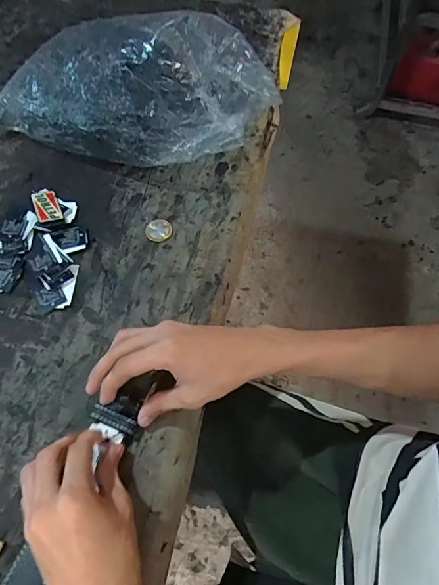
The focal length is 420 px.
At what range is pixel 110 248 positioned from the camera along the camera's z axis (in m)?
0.471

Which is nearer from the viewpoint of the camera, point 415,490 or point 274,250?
point 415,490

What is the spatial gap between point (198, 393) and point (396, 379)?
0.176 meters

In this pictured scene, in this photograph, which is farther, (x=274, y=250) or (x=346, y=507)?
(x=274, y=250)

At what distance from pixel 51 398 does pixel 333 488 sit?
0.944ft

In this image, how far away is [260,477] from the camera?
18.74 inches

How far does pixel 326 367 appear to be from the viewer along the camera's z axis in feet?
1.239

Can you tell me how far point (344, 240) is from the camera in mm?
1410

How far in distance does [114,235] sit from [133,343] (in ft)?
0.532

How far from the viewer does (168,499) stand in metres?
0.367

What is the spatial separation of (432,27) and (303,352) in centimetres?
148.9

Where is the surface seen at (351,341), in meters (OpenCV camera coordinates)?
(0.118, 0.044, 0.380)

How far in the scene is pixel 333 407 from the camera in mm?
548

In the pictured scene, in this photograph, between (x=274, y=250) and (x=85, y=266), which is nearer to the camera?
(x=85, y=266)

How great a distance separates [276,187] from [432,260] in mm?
591

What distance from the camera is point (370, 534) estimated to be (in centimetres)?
37.1

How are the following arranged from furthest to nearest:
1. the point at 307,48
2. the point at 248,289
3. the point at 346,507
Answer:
the point at 307,48
the point at 248,289
the point at 346,507

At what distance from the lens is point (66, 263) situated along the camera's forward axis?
0.453 m

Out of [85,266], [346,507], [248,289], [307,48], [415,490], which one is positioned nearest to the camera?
[415,490]

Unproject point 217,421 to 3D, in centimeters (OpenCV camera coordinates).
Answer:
(-0.3, 15.6, 51.3)

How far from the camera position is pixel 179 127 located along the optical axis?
1.468 feet

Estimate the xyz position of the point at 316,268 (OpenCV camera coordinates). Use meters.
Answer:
(0.313, -0.078, 1.367)

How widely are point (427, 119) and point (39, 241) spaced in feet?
5.429
